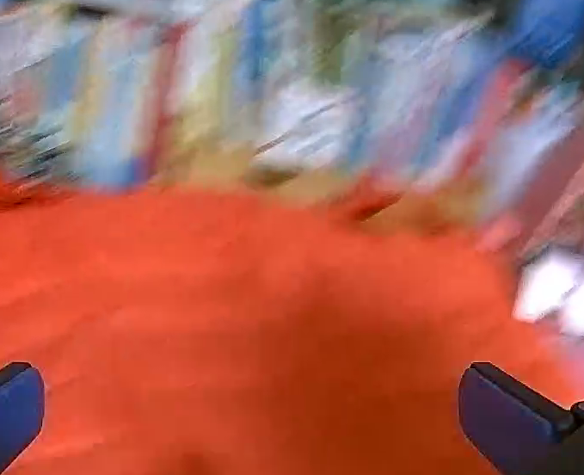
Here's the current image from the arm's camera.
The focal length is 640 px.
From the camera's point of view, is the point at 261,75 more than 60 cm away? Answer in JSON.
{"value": true}

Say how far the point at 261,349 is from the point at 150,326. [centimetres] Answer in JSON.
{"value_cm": 7}

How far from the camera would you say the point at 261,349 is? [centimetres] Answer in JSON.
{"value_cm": 42}

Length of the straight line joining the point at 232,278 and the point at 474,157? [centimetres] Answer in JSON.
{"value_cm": 62}

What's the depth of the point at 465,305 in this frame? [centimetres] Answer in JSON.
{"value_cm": 49}

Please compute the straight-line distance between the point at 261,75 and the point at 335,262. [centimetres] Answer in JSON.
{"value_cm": 39}

